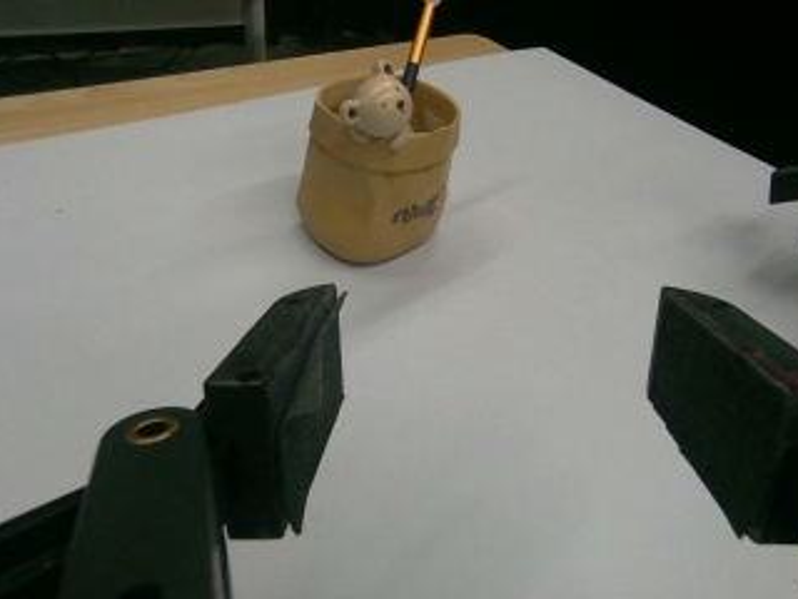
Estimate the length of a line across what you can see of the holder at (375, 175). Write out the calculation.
Actual size ≈ 7.7 cm
Edge pixels: (306, 157), (448, 183)
Apparent size = √((448 - 306)² + (183 - 157)²) = 144 px
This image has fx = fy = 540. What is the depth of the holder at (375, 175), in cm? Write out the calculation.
Distance = focal length · actual size / apparent size = 540 · 7.7 / 144 = 28.9 cm
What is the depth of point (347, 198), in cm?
27.6
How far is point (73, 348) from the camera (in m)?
0.23
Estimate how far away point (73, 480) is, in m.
0.19
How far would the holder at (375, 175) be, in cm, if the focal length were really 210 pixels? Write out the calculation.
Distance = focal length · actual size / apparent size = 210 · 7.7 / 144 = 11.2 cm
